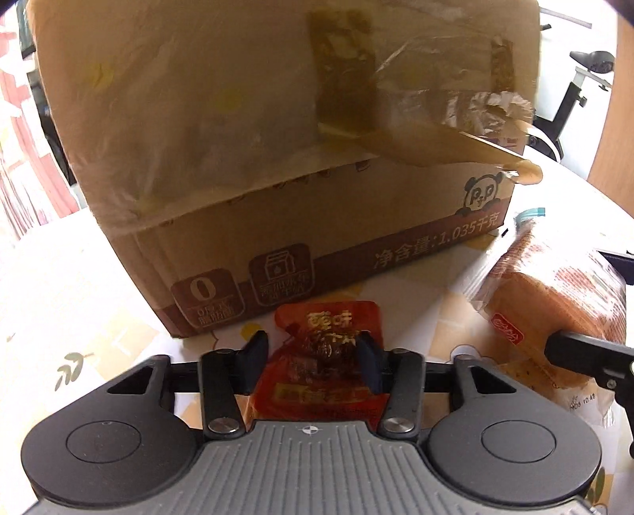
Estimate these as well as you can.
What's the distance from my viewpoint to point (403,359)? -> 9.4 centimeters
What's the distance from my viewpoint to point (421,108)? -> 12.0 centimeters
What's the distance from my viewpoint to point (542,270)? -> 9.6 centimeters
What's the distance from my viewpoint to point (351,218)? -> 15.5 centimeters
What's the distance from my viewpoint to point (323,130)? -> 11.4 centimeters
What's the distance from my viewpoint to point (556,358)? -> 8.6 centimeters
Could you tell me how far apart point (542,270) and point (421,108) really are? -> 9.2 centimeters
